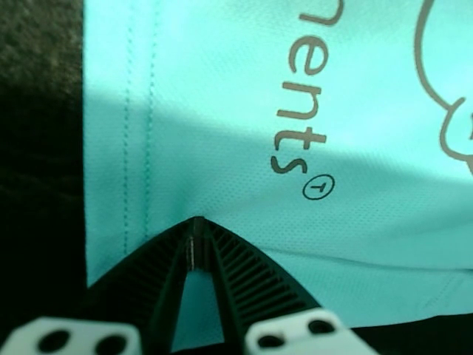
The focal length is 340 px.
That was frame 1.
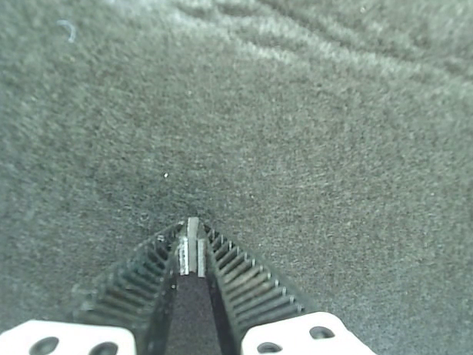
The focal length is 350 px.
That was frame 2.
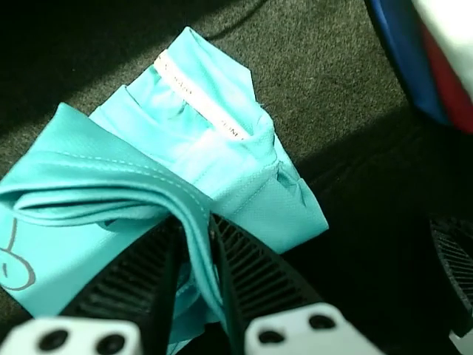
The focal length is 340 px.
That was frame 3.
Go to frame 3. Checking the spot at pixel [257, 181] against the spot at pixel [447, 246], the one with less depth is the spot at pixel [257, 181].
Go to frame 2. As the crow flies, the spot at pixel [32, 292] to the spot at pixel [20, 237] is 2.1 cm.
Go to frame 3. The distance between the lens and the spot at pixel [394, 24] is 17.2 cm.
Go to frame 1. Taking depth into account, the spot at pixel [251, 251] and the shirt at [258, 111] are 4.8 cm apart.
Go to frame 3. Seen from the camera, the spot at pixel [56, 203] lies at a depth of 11.8 cm.
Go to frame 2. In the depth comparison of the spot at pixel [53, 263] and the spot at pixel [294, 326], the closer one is the spot at pixel [294, 326].
